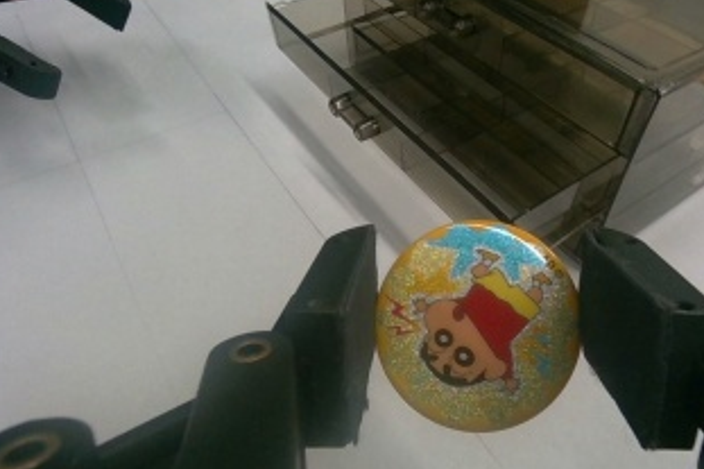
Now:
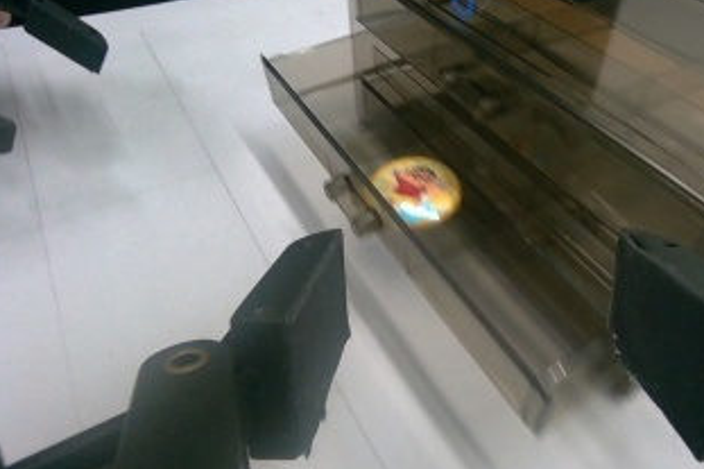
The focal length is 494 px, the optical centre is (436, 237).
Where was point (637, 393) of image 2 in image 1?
hidden
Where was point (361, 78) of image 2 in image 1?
[352, 26]
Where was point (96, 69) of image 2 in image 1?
[120, 27]
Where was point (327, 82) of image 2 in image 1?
[322, 30]
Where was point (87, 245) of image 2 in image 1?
[123, 175]
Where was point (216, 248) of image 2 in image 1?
[235, 173]
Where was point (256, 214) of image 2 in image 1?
[268, 145]
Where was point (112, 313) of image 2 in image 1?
[152, 225]
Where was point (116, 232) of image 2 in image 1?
[147, 164]
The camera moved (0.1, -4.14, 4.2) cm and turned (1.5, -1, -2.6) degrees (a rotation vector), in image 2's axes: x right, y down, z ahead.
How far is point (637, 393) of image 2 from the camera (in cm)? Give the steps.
Match in image 1: hidden, so can't triangulate
Estimated depth: about 20.9 cm
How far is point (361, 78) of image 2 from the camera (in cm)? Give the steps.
Match in image 1: (352, 26)
Lens distortion: small
With the camera's turn undone = (352, 26) rotated by (-1.5, 1, 2.6) degrees = (371, 38)
Disparity in y = 38 - 78 = -40 px
Pixels from centre = 38 - 237 = -199 px
Depth = (focal length * move down - pixels from centre * move ahead) / disparity = (494 * (-4.14) - (-199) * 4.2) / (-40) = (-2045.16 - (-835.8)) / (-40) = -1209.36 / (-40) = 30.2 cm
